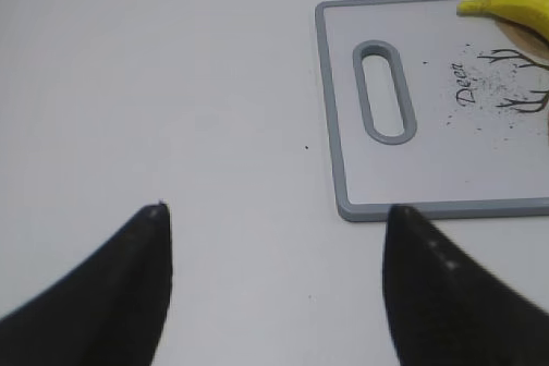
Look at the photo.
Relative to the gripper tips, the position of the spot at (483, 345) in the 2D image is lower.
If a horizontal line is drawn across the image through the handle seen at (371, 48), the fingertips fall below it.
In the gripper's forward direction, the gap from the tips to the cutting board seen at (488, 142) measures 26 cm.
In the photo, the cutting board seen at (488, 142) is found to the right of the gripper.
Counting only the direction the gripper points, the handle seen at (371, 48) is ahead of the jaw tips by 35 cm.
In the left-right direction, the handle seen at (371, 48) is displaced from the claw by 9 cm right.
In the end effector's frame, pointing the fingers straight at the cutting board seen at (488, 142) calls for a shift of 16 cm right and 9 cm down.
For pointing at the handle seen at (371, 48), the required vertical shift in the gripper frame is down.
